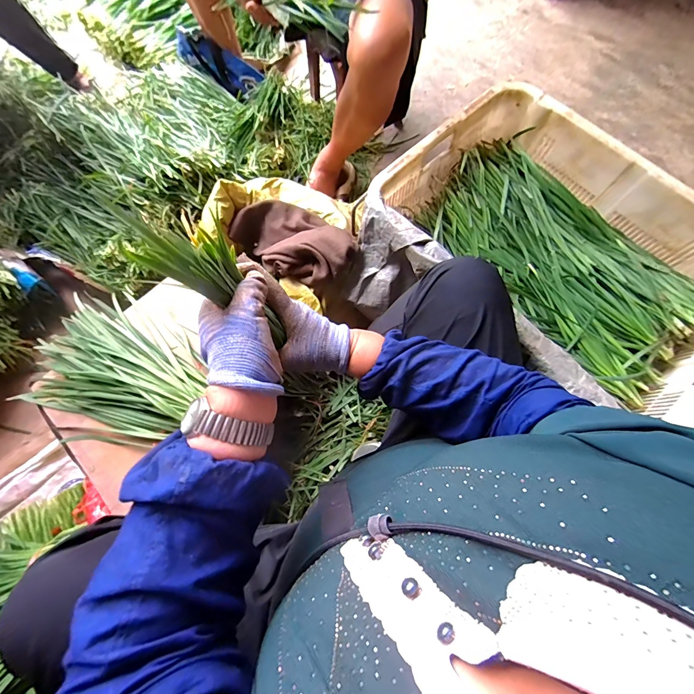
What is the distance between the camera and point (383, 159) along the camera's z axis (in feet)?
3.73

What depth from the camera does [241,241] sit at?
0.77 meters

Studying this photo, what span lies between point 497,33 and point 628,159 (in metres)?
1.11

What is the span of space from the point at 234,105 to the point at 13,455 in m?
1.17

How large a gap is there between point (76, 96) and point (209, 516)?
1.35 meters

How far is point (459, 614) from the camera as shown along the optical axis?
203mm

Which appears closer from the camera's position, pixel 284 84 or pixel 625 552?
pixel 625 552

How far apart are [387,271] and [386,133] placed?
76.9 centimetres

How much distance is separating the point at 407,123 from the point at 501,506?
4.458 ft

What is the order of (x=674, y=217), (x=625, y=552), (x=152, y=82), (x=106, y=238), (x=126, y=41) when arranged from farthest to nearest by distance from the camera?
(x=126, y=41)
(x=152, y=82)
(x=106, y=238)
(x=674, y=217)
(x=625, y=552)

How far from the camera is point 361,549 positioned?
26.2cm

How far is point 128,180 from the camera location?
2.958 ft

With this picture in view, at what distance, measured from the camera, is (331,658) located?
0.646 ft

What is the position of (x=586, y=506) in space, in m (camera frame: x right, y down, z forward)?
(0.144, 0.095, 0.201)

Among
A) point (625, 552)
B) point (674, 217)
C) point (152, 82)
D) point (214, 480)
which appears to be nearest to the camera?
point (625, 552)

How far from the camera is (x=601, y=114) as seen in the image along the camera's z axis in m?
1.19

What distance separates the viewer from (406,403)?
15.57 inches

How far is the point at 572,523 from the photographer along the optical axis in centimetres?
19.6

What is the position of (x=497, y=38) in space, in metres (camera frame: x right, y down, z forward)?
(0.598, -1.224, 1.333)

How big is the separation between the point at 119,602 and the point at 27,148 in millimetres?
1345

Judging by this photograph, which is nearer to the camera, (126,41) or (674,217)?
(674,217)

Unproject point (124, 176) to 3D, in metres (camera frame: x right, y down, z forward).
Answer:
(-0.603, -0.463, 0.910)
